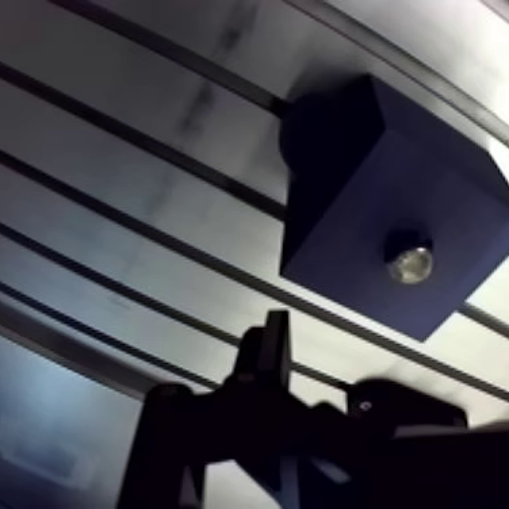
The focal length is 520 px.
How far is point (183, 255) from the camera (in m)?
0.290
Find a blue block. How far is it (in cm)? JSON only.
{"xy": [364, 176], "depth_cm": 18.2}
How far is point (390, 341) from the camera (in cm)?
33.8
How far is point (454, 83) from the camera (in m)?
0.230
